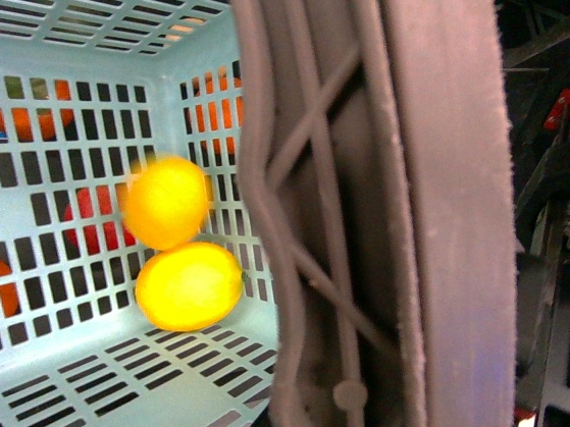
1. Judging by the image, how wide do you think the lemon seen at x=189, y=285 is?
0.074 metres.
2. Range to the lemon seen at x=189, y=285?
0.283 metres.
